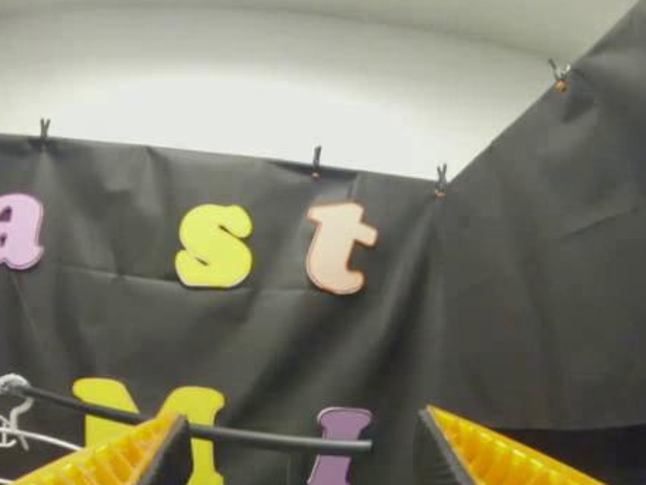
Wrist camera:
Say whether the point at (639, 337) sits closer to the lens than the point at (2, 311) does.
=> Yes.
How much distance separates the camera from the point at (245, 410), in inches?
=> 38.2 inches.
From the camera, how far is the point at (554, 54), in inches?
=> 99.8 inches.
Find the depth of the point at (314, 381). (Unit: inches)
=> 41.3 inches.
